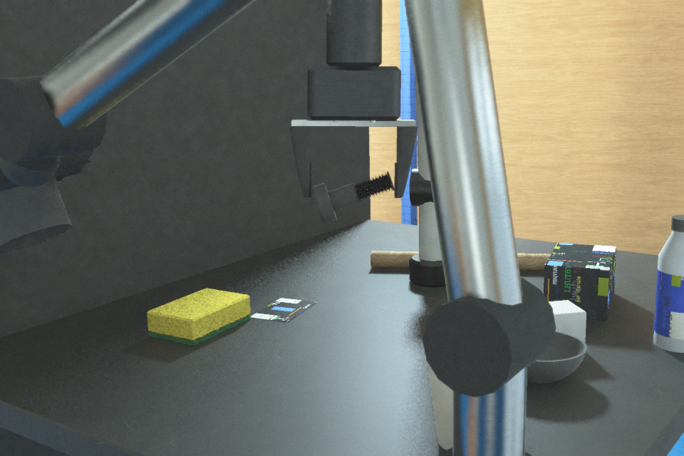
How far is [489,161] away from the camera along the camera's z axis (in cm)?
56.1

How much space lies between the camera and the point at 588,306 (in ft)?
3.41

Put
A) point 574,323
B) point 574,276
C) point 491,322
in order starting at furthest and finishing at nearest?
1. point 574,276
2. point 574,323
3. point 491,322

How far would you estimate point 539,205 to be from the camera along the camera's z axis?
11.797ft

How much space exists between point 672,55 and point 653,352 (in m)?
2.78

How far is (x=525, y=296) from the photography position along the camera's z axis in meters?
0.59

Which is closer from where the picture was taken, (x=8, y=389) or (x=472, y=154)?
(x=472, y=154)

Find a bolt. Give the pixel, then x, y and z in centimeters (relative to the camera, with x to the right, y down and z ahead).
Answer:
(348, 195), at (0.6, -3.0, 80.7)

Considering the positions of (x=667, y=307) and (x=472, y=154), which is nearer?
(x=472, y=154)

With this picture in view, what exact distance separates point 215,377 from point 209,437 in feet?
0.45

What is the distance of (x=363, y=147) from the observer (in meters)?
1.61

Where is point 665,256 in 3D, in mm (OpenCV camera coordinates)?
(347, 31, 922)

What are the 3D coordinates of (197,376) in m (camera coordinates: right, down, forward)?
(-0.150, 0.154, 0.893)

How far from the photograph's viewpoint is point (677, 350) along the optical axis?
928 millimetres

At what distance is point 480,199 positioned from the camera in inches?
22.09

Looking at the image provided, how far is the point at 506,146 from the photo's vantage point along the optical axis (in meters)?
3.56

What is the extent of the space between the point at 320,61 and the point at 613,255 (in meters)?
0.63

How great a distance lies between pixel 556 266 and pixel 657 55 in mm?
2668

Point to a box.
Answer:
[582,277]
